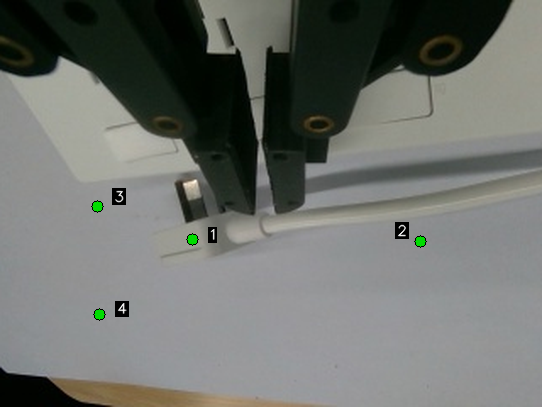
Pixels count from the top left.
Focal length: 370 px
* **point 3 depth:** 22.1 cm
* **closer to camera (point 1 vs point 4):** Point 1
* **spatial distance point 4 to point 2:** 26.1 cm
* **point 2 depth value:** 15.2 cm
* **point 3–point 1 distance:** 9.7 cm
